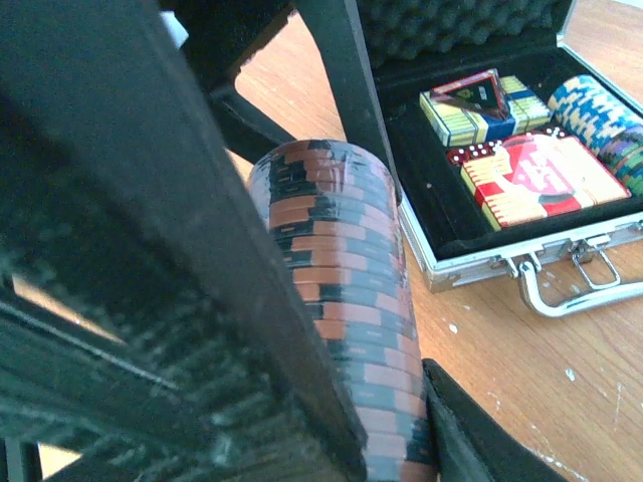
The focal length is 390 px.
what depth is the surface at (549, 295) at -> The depth of the surface at (549, 295) is 10.0 inches.
Looking from the camera, how much further away is the surface at (293, 28) than the surface at (474, 427)? -> Relative to the camera, the surface at (293, 28) is deeper than the surface at (474, 427) by 18.4 inches.
What's the range from the camera to the surface at (488, 411)? -> The camera sees the surface at (488, 411) at a depth of 8.6 inches.
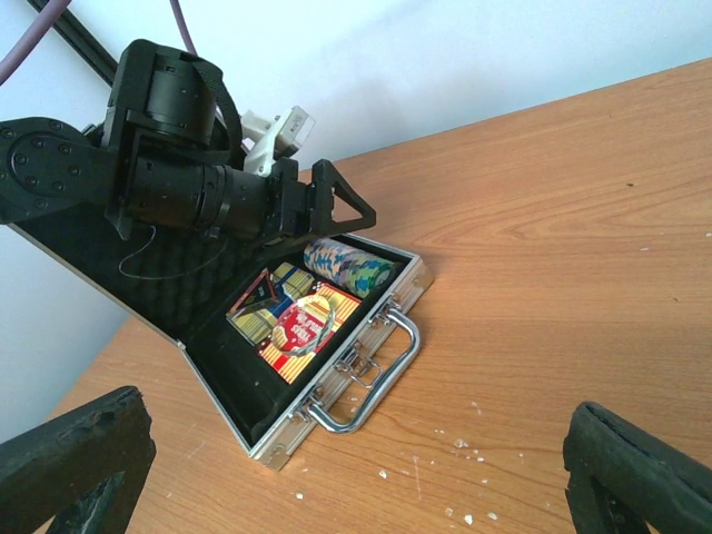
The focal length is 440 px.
what depth is the surface at (704, 310) at -> The depth of the surface at (704, 310) is 9.8 inches.
Looking from the camera, how much further away is the surface at (29, 82) than the surface at (329, 366)? -> Relative to the camera, the surface at (29, 82) is deeper than the surface at (329, 366) by 13.1 inches.
What's the range from the camera to the surface at (290, 483)? -> The camera sees the surface at (290, 483) at a depth of 12.7 inches.
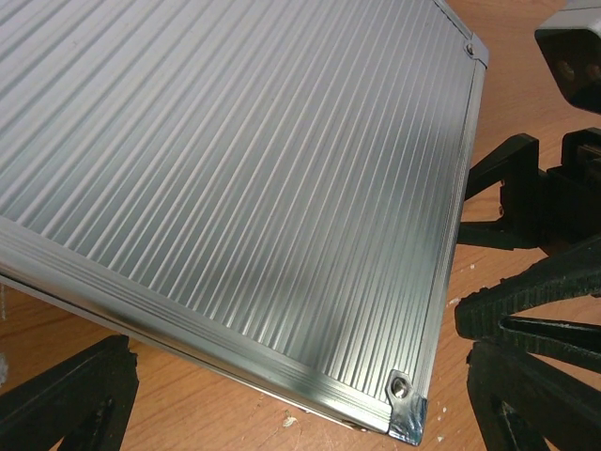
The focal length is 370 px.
what depth is the surface at (250, 307) at -> The depth of the surface at (250, 307) is 3.7 inches.
Looking from the camera, how much further away is the surface at (536, 225) than the surface at (358, 312)? -> Relative to the camera, the surface at (536, 225) is deeper than the surface at (358, 312) by 3.7 inches.
What's the range from the camera to the surface at (557, 420)? -> The camera sees the surface at (557, 420) at a depth of 2.5 inches.
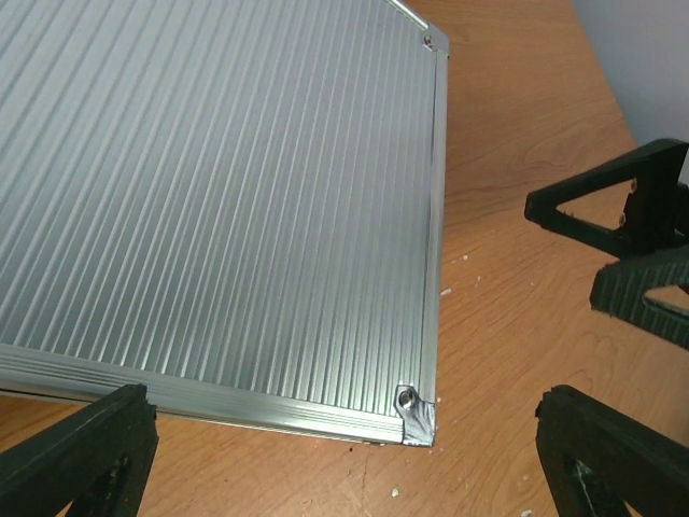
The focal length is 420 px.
what depth is the surface at (18, 101) at -> The depth of the surface at (18, 101) is 4.0 inches.
What's the range from the camera to the surface at (682, 335)? -> The camera sees the surface at (682, 335) at a depth of 5.5 inches.
